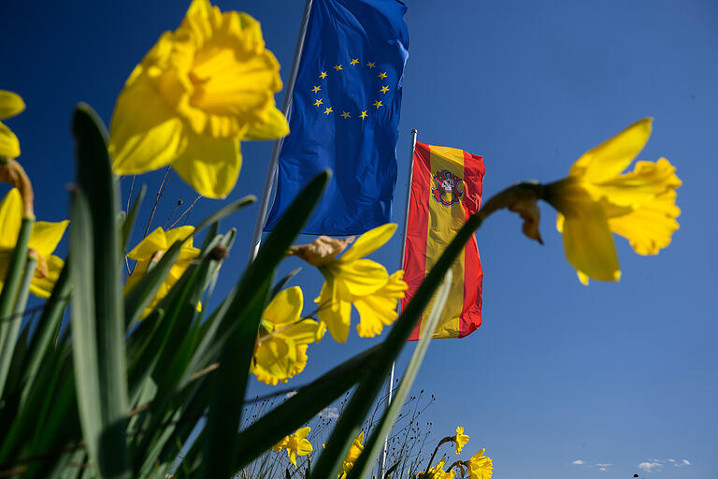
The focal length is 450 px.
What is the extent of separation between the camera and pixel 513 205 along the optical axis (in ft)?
1.53

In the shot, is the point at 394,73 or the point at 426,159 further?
the point at 426,159

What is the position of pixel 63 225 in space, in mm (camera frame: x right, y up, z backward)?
(-423, 19, -642)

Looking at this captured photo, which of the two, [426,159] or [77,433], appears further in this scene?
[426,159]

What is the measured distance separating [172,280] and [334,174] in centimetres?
372

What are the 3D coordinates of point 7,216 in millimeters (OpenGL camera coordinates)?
(-447, 29, -571)

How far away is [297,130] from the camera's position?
4.18m

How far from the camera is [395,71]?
4871 millimetres

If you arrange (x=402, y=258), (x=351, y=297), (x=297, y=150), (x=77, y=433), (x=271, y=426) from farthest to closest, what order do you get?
1. (x=402, y=258)
2. (x=297, y=150)
3. (x=351, y=297)
4. (x=271, y=426)
5. (x=77, y=433)

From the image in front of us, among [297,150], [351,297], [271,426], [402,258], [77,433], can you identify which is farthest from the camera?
[402,258]

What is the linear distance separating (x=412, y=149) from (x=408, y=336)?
6.53 metres

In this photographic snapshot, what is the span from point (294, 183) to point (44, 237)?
11.1ft

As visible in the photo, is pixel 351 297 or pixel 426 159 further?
pixel 426 159

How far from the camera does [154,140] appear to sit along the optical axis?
1.46 ft

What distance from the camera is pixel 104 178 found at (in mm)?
317

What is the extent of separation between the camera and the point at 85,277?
0.30 metres

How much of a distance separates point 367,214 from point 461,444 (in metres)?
2.27

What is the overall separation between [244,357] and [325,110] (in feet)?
13.8

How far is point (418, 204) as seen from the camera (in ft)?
21.5

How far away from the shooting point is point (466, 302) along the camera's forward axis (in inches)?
238

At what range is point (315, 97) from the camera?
432 cm

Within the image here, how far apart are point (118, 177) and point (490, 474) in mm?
3381

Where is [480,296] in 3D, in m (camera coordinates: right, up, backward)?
(1.70, -0.79, -6.31)
